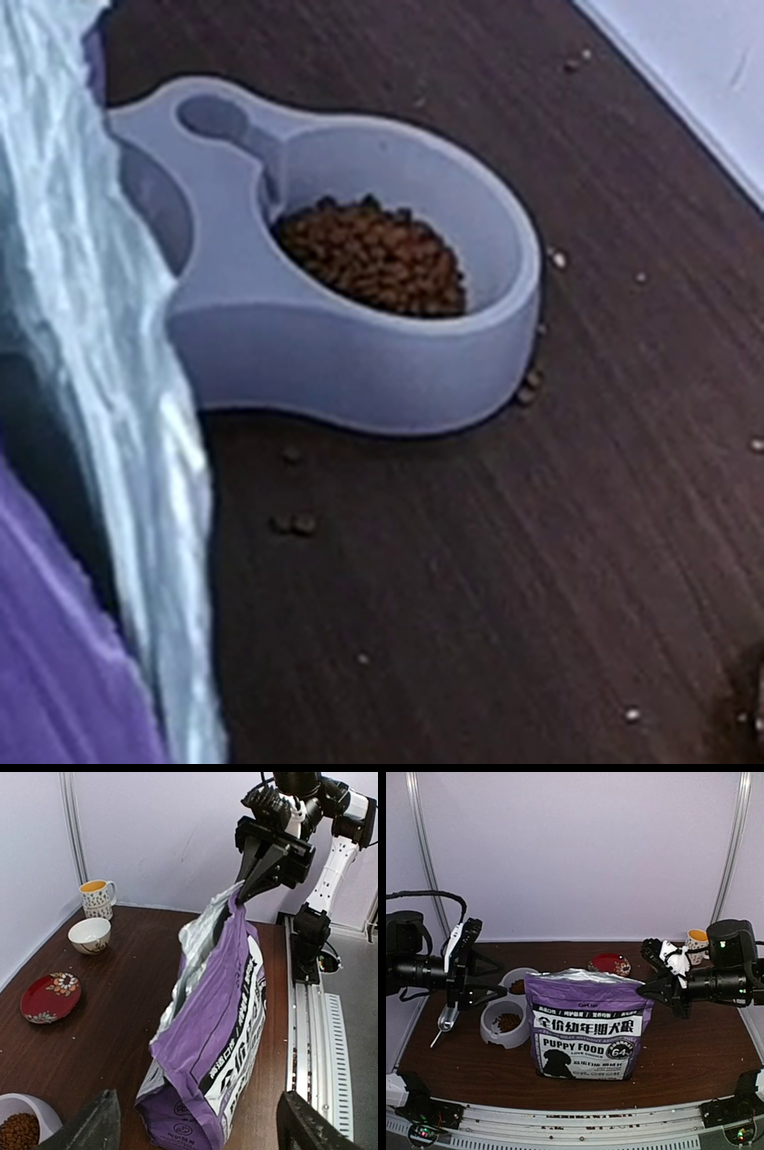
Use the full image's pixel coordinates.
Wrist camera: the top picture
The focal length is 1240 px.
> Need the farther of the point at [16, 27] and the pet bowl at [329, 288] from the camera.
The more distant is the pet bowl at [329, 288].
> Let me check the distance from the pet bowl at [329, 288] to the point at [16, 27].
I'd say 40.6 cm.
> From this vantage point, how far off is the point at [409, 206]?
Roughly 59.1 cm from the viewpoint.
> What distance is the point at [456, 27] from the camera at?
It's roughly 75.6 cm from the lens.
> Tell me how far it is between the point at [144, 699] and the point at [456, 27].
About 71.5 cm.
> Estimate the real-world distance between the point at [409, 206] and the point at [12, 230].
The distance is about 48.1 cm.
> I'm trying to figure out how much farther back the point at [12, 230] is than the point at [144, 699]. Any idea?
3.0 cm, approximately.
